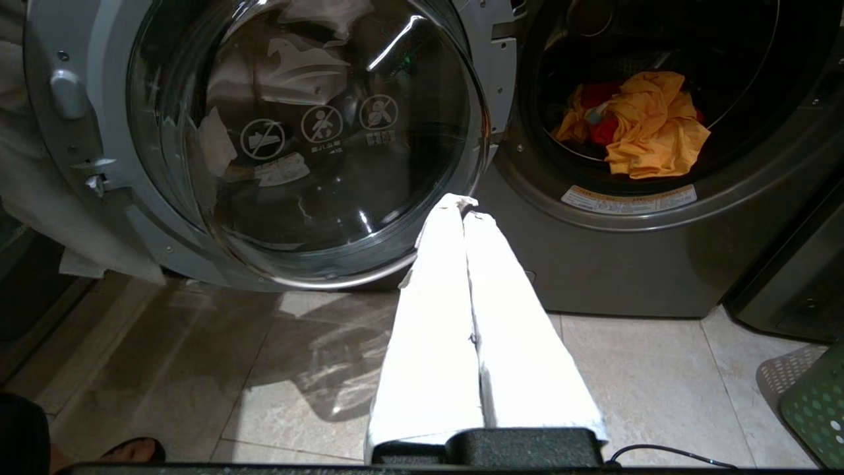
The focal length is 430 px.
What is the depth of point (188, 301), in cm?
103.5
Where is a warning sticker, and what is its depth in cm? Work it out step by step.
Position in the image: (587, 200)
Opposite edges: (562, 200), (696, 199)
Size in pixels = √((696 - 562)² + (200 - 199)²) = 134 px
Physical size ≈ 24.5 cm
Depth = focal length × physical size / size in pixels = 430 × 24.5 / 134 = 78.6 cm
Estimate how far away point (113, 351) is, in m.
0.94
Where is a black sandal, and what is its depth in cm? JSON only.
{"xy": [159, 456], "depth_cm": 77.4}
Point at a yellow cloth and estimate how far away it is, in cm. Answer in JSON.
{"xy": [661, 136], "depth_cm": 81.0}
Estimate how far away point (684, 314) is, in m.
0.99
